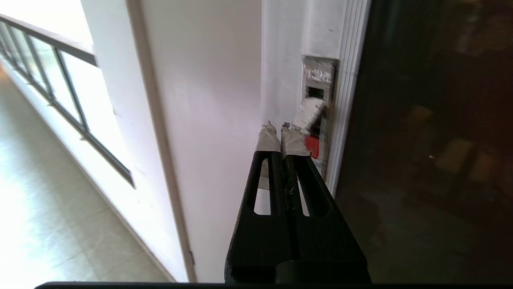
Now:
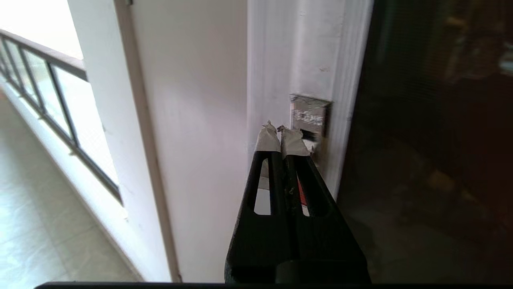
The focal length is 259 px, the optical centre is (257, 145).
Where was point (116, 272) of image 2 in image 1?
[129, 251]
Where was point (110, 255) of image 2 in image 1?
[123, 235]
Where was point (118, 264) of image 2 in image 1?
[131, 244]
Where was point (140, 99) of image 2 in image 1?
[150, 81]
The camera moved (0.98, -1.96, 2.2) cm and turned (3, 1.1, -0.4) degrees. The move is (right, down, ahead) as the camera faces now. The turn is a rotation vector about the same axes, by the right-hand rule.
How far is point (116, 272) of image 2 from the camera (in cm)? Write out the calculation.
In image 1: (129, 251)
Lens distortion: small
With the camera's turn undone = (129, 251) rotated by (-3, -1.1, 0.4) degrees = (119, 267)
Disparity in y = 267 - 272 = -5 px, too small to triangulate
Estimated depth ~ 166.7 cm
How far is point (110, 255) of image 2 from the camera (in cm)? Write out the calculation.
In image 1: (123, 235)
Lens distortion: small
With the camera's turn undone = (123, 235) rotated by (-3, -1.1, 0.4) degrees = (113, 251)
Disparity in y = 251 - 255 = -4 px, too small to triangulate
Estimated depth ~ 176.1 cm
